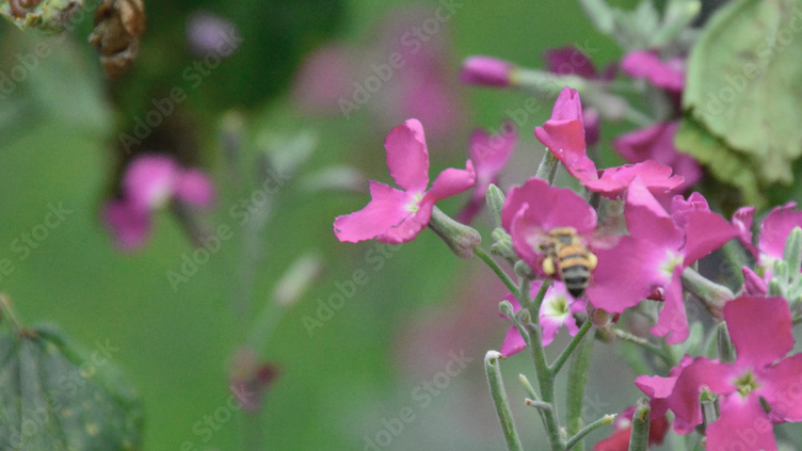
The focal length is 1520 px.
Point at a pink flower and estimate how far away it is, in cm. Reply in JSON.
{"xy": [749, 386], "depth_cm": 28.8}
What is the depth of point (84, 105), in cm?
51.9
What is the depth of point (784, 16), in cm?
41.5
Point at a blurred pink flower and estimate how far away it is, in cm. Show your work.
Location: (406, 199)
Opposite edges: (359, 241), (428, 146)
Span in the image = √((428 - 359)² + (241 - 146)²) = 117 px
Actual span ≈ 2.4 cm
Depth = focal length × actual span / span in the image = 1520 × 2.4 / 117 = 31.2 cm
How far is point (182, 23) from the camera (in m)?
0.527
